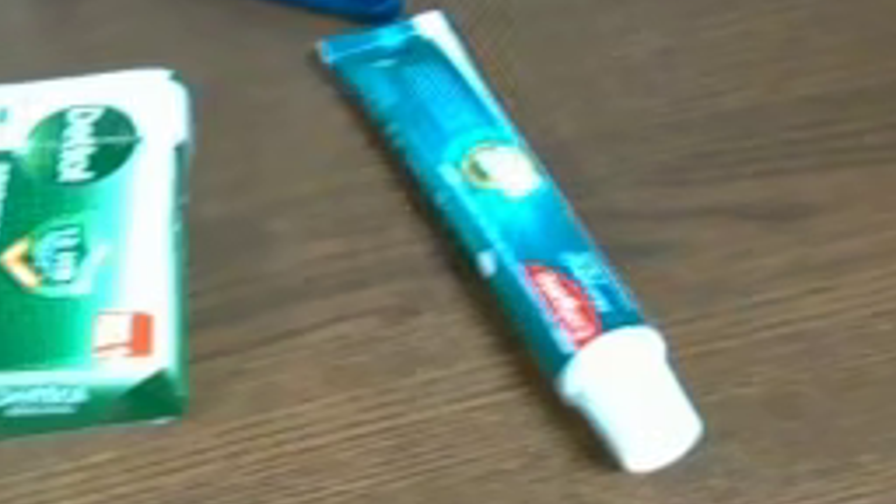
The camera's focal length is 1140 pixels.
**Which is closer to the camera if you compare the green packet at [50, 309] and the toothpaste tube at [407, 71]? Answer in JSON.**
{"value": "green packet"}

